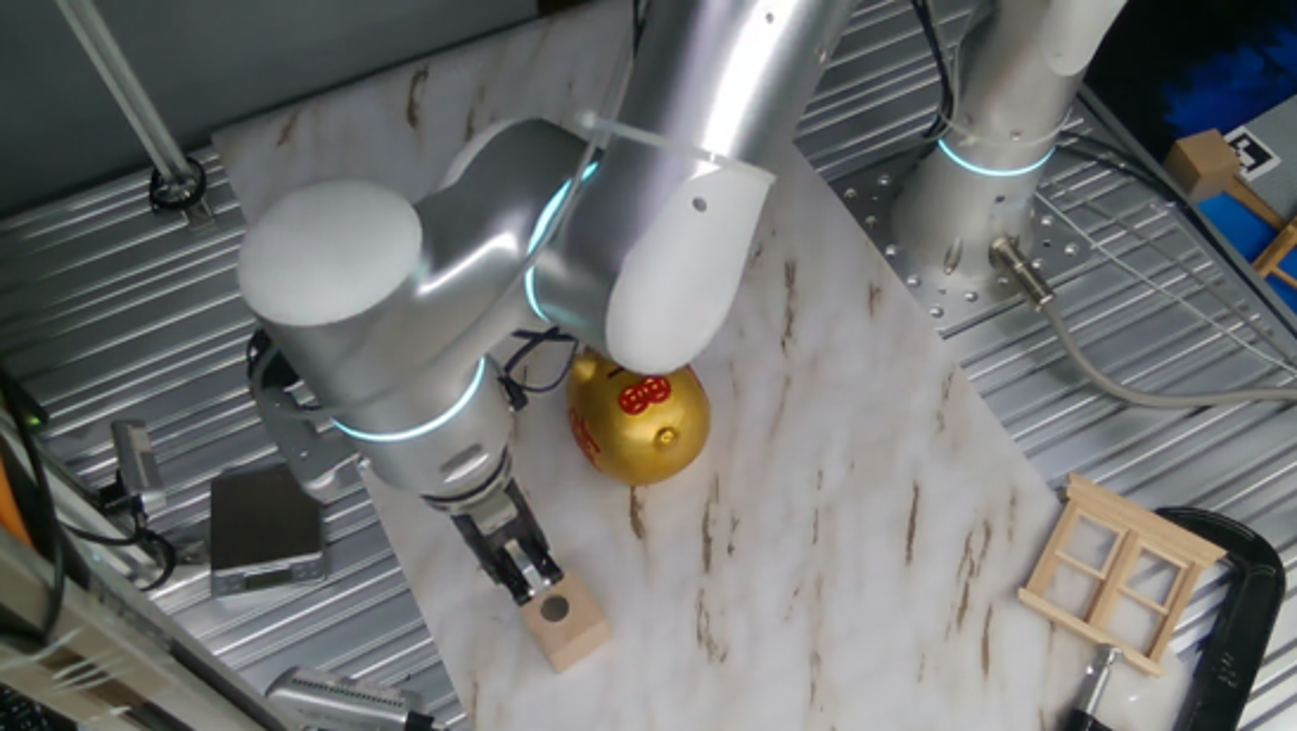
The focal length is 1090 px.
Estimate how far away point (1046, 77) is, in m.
0.964
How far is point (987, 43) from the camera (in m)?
0.972
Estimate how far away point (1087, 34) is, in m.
0.922
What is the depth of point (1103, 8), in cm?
90.0
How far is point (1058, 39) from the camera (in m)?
0.915
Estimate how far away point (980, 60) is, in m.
0.987
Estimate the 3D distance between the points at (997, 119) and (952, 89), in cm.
5.6
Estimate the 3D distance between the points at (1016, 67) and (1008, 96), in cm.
3.2
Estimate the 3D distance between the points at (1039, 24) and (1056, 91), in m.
0.089
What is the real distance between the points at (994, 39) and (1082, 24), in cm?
8.4
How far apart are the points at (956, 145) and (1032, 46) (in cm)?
14.8
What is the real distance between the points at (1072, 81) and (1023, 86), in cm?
5.0
